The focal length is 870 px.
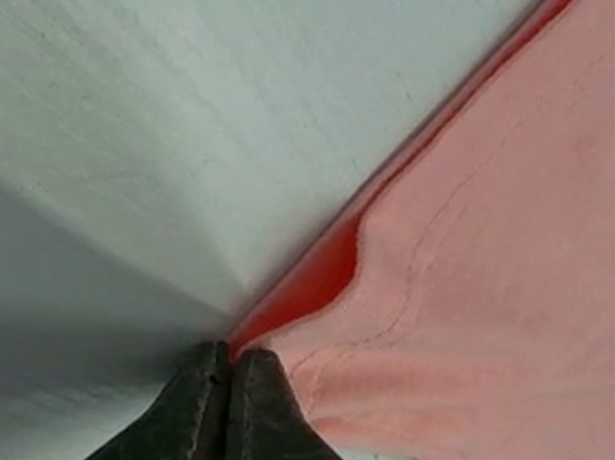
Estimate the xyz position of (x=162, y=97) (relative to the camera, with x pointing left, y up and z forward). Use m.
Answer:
(0.019, 0.017, 0.111)

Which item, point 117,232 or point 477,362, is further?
point 477,362

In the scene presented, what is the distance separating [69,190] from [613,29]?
110mm

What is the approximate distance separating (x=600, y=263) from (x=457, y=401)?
0.172 ft

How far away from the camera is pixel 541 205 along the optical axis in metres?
0.190

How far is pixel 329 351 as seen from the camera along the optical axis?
0.163 metres

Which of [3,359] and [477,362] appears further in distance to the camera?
[477,362]

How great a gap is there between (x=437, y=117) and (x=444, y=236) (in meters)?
0.028

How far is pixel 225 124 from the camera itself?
0.395 feet

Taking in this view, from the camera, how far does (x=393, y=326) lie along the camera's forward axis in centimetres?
17.3

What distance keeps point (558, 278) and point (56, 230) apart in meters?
0.139

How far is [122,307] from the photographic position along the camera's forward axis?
129 mm

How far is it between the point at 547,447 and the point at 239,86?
208 mm

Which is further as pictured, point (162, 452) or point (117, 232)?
point (117, 232)

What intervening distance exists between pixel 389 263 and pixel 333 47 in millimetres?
49

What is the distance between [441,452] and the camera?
0.227 meters

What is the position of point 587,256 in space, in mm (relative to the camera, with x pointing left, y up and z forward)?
(-69, -7, 217)

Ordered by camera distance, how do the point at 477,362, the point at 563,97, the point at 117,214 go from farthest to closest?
the point at 477,362 > the point at 563,97 > the point at 117,214

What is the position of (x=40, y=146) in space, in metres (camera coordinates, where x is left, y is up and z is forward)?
(0.032, 0.010, 0.103)

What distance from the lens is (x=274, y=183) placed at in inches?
5.29

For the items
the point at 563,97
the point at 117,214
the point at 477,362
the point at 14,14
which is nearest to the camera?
the point at 14,14

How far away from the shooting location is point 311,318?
0.499ft

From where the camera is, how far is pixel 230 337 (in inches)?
5.87
